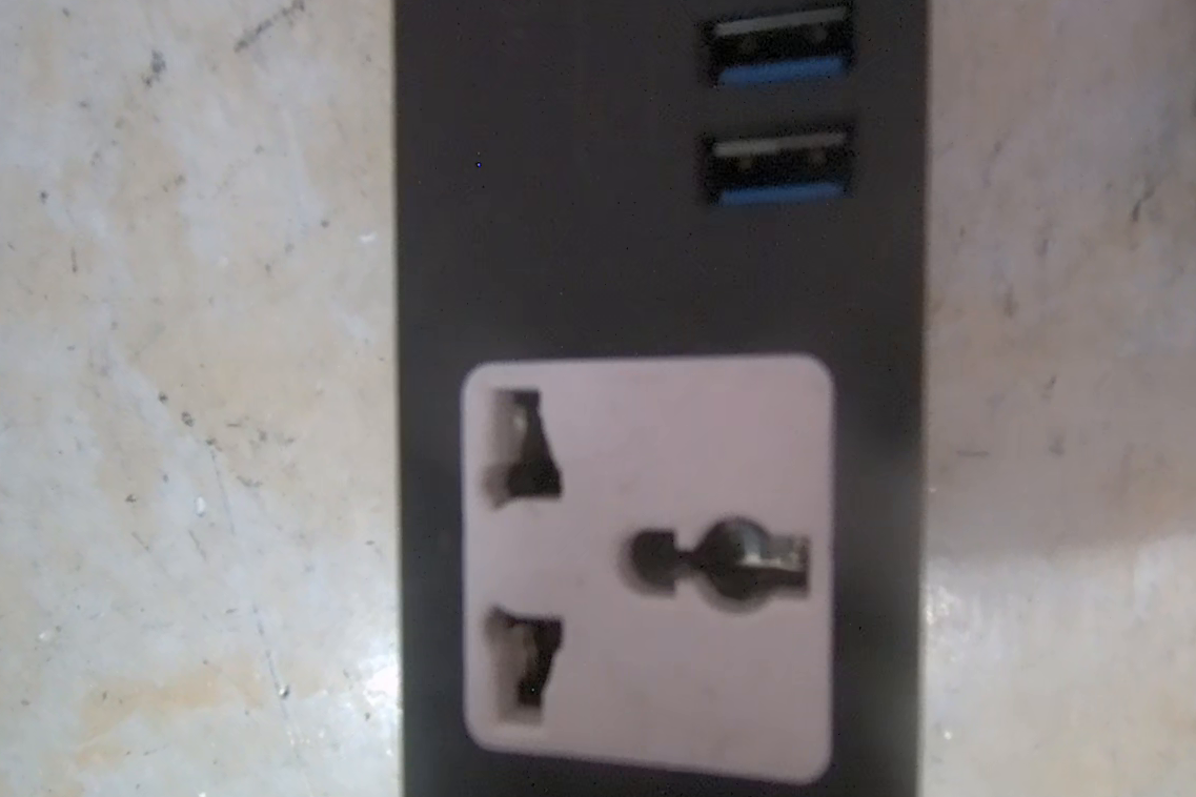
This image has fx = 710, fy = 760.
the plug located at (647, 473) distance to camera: 0.063 m
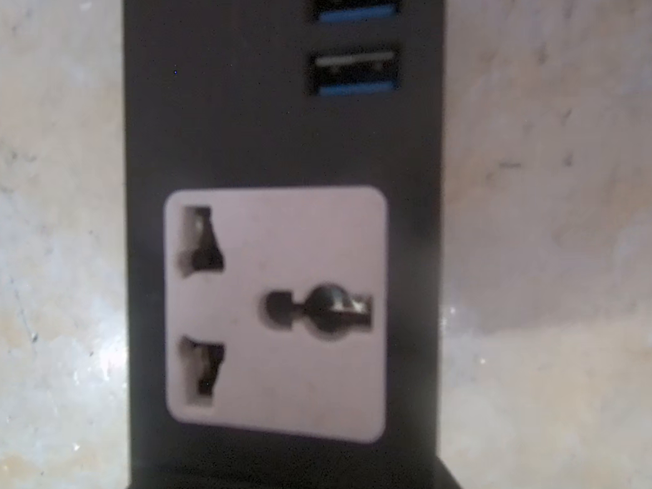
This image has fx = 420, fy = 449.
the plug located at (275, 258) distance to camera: 0.063 m
